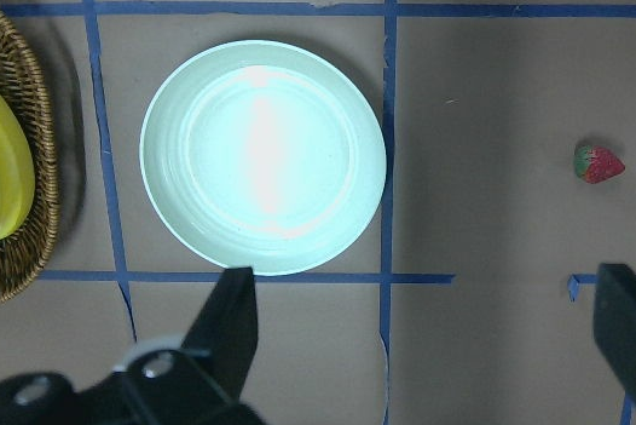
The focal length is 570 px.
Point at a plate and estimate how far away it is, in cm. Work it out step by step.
Position in the image: (265, 162)
Edges: (140, 157), (385, 157)
Size in the image = 385 - 140 = 245 px
Actual size ≈ 19.6 cm
Distance = focal length * actual size / size in the image = 570 * 19.6 / 245 = 45.6 cm
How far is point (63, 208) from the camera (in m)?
0.49
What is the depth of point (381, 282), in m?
0.51
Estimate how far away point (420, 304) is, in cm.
51.8
